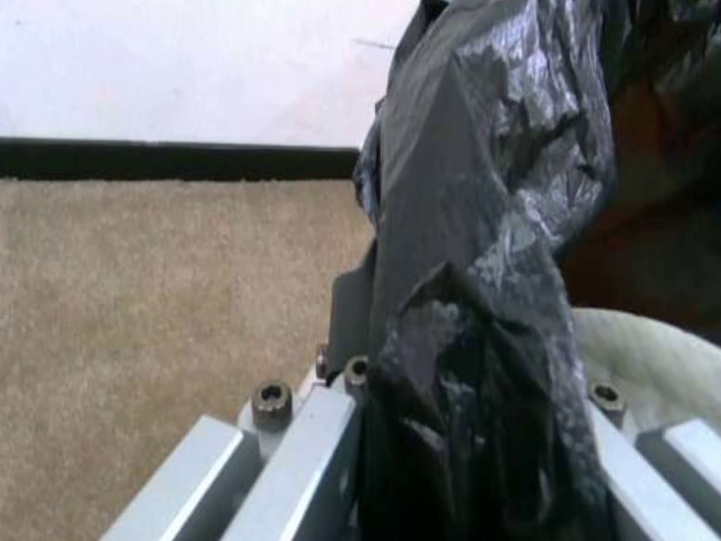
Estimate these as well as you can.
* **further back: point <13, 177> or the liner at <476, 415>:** Point <13, 177>.
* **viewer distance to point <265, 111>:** 724 mm.
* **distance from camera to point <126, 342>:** 528 mm.
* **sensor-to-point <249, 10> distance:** 632 mm.
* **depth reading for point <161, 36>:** 609 mm.
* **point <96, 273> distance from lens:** 575 mm.
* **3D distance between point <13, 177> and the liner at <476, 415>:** 753 mm.
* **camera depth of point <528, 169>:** 106 mm.
